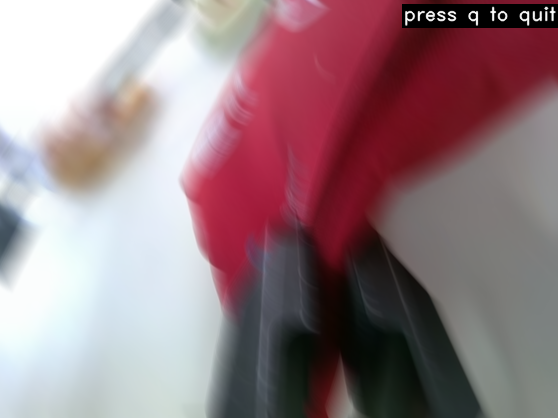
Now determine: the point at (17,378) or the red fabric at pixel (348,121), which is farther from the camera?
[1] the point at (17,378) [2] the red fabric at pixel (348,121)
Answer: [1] the point at (17,378)
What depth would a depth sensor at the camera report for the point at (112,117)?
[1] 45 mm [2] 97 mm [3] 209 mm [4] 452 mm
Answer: [4] 452 mm
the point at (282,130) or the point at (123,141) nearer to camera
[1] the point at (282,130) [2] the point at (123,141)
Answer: [1] the point at (282,130)
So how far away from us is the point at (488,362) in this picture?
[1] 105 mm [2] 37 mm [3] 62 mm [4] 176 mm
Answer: [1] 105 mm
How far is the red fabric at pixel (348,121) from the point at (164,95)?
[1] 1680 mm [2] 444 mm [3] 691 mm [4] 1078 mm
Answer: [2] 444 mm
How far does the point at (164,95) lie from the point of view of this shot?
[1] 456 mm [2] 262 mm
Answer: [1] 456 mm
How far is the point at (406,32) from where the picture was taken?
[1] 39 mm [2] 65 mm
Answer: [2] 65 mm
